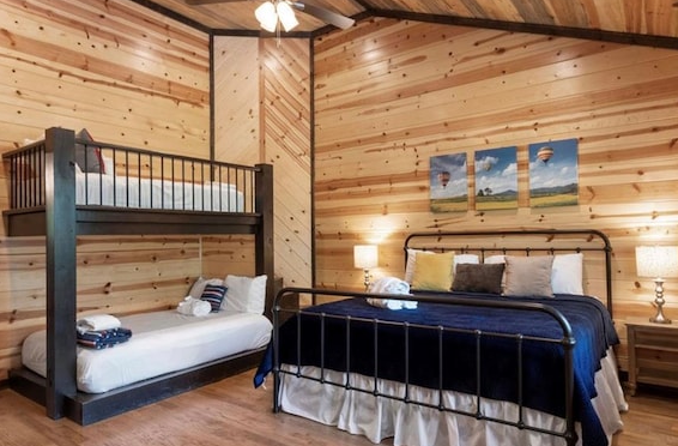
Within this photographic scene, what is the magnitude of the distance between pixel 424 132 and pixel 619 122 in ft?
5.56

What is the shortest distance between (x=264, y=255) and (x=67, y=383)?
1.96 m

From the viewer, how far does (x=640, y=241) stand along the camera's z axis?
343cm

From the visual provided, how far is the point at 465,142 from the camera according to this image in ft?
14.0

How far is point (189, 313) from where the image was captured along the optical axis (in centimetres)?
420

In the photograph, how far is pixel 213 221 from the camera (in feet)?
13.2

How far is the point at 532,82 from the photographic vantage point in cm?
392

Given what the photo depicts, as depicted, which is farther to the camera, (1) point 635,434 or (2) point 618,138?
(2) point 618,138

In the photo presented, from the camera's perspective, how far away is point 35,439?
2.65m

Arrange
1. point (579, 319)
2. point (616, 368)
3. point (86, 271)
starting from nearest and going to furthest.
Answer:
point (579, 319)
point (616, 368)
point (86, 271)

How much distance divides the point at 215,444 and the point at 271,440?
32cm

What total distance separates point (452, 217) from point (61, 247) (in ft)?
10.7

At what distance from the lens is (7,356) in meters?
3.65

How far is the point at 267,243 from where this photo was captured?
446cm

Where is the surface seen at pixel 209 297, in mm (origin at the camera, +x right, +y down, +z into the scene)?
(-1294, 746, 4437)

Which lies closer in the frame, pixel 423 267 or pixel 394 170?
pixel 423 267

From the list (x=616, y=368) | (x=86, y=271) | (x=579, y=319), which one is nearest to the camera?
(x=579, y=319)

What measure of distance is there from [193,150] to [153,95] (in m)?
0.72

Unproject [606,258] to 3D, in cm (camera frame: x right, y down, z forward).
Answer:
(212, 28, 351)

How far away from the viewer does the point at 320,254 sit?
17.2ft

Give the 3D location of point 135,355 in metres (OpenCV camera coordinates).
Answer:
(-1.45, 0.95, 3.19)

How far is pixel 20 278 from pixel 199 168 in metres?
2.12

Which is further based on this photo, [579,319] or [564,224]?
[564,224]
